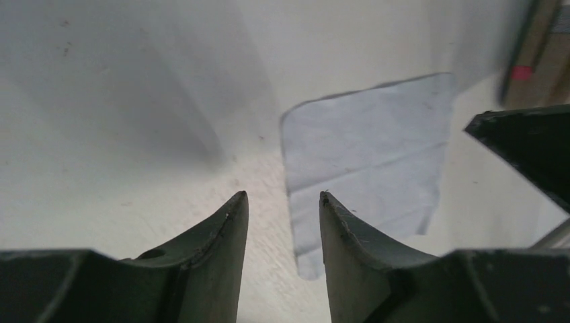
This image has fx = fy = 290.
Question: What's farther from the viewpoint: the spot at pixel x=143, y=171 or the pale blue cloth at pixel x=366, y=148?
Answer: The pale blue cloth at pixel x=366, y=148.

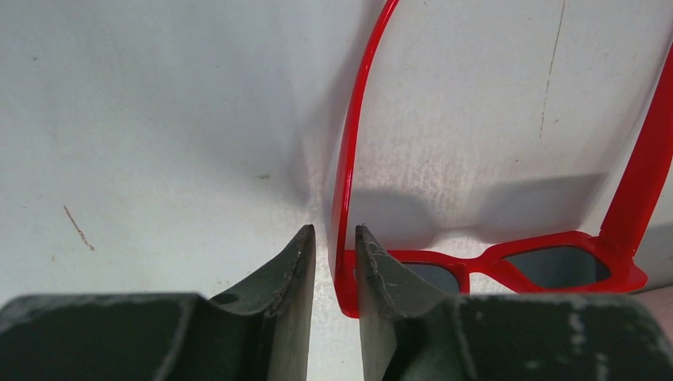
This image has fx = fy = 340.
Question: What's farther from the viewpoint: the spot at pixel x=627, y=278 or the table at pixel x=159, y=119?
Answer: The spot at pixel x=627, y=278.

